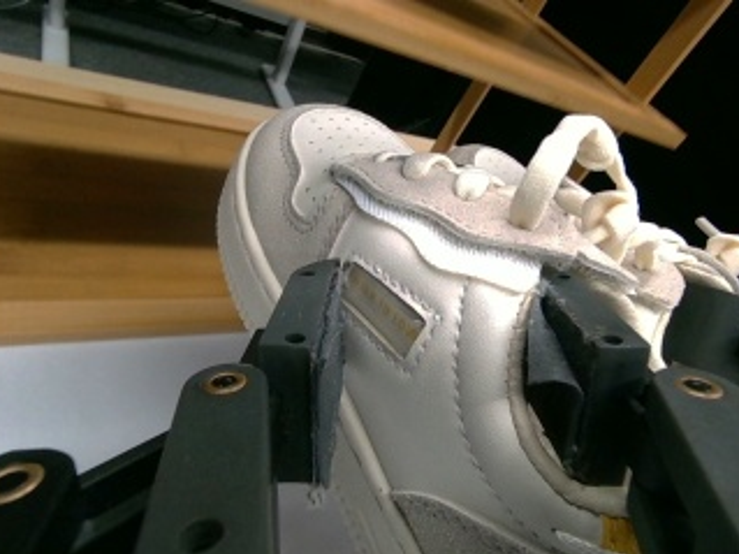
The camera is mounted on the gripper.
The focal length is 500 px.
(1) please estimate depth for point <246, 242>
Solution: 13 centimeters.
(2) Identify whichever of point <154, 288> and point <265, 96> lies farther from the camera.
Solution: Point <265, 96>.
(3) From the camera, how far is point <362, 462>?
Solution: 9 centimeters.
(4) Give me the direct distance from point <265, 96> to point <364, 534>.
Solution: 191 centimeters.
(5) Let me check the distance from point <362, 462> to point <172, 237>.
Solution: 27 centimeters.
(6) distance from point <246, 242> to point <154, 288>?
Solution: 19 centimeters.
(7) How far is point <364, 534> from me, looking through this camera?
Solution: 9 centimeters.
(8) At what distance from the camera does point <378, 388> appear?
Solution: 9 centimeters.
